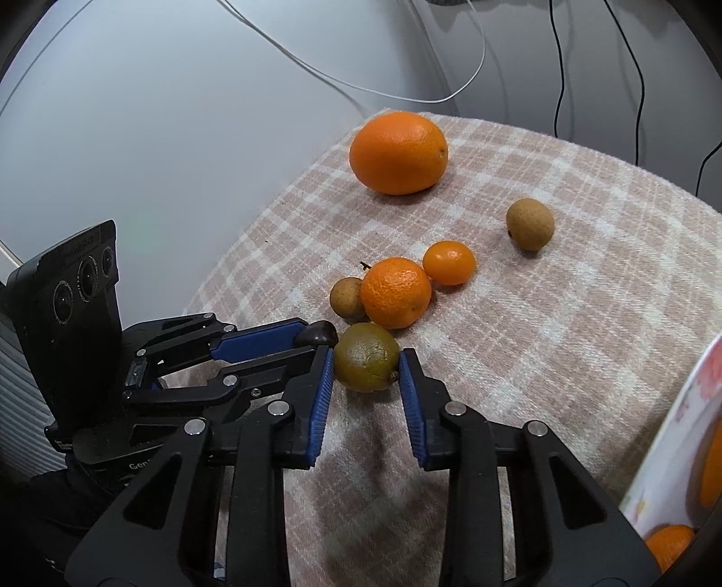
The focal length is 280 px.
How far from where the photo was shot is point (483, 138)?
202mm

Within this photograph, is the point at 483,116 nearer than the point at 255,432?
No

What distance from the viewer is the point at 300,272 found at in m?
0.21

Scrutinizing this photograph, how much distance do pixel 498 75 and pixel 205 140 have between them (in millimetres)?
409

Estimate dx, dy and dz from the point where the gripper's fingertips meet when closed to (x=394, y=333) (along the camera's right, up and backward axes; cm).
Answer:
(1.6, 0.9, -2.5)

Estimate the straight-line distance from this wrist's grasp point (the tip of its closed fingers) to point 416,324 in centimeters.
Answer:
3.8

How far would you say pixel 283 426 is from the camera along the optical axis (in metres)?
0.07

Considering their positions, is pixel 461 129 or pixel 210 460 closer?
pixel 210 460

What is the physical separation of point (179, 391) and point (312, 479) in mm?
83

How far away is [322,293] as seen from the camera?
0.631 ft

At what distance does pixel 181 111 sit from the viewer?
20.1cm

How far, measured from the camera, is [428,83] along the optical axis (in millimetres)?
366

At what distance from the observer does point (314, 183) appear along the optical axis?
28.7 centimetres

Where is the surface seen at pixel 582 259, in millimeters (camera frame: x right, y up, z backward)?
(121, 14, -117)

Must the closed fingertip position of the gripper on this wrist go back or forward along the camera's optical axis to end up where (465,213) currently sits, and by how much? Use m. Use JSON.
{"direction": "forward", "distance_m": 0.043}

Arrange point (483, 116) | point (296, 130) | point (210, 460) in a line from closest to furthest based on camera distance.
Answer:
point (210, 460) < point (296, 130) < point (483, 116)

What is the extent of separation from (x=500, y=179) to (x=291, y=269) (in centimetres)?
17.6

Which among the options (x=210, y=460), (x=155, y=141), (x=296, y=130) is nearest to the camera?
(x=210, y=460)

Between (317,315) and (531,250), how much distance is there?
0.14 m

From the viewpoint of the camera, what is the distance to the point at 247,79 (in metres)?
0.23

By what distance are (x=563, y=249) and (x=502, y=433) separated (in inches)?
4.42

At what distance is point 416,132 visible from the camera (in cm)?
16.4

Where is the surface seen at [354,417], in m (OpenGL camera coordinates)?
(-0.004, -0.069, -0.134)

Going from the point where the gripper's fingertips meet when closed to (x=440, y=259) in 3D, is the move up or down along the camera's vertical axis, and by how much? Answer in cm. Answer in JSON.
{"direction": "up", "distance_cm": 5.0}

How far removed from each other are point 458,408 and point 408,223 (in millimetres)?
141

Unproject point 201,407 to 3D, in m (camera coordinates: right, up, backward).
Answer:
(-0.071, -0.054, -0.098)

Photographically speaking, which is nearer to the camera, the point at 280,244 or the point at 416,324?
the point at 416,324
